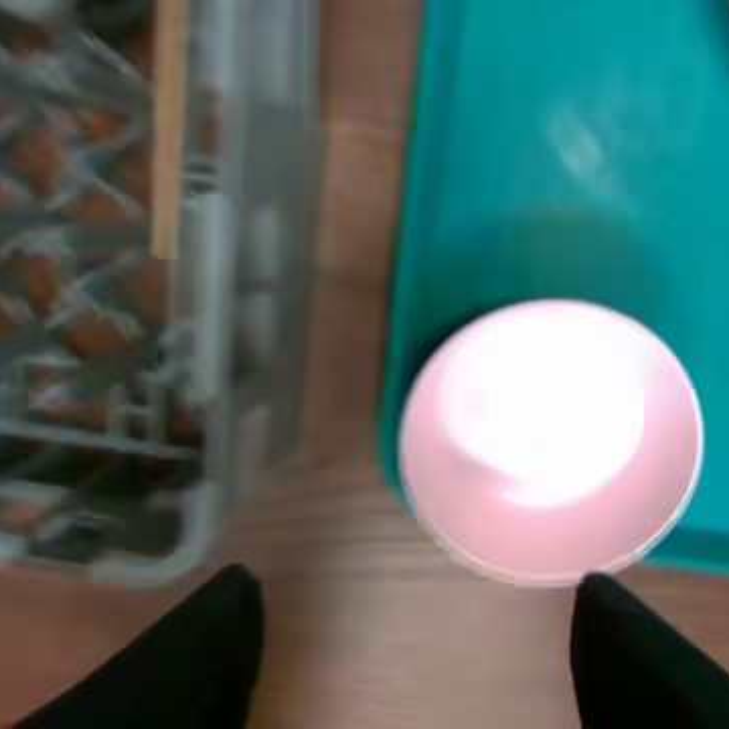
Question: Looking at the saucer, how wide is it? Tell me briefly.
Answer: About 12.1 centimetres.

